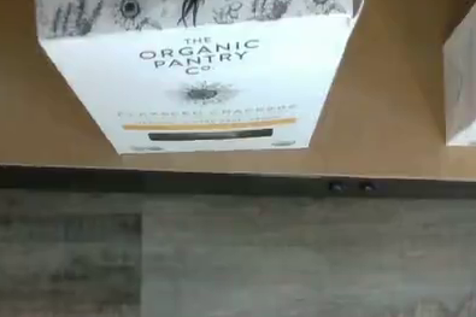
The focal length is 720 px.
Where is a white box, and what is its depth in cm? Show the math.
Pixel: (203, 48)
Endpoints: (45, 50), (344, 50)
Size in the image = 344 − 45 = 299 px
Real size ≈ 12.0 cm
Distance = focal length × real size / size in the image = 720 × 12.0 / 299 = 28.9 cm
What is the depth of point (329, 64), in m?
0.317
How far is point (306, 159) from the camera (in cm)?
45.5
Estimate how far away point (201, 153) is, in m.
0.454
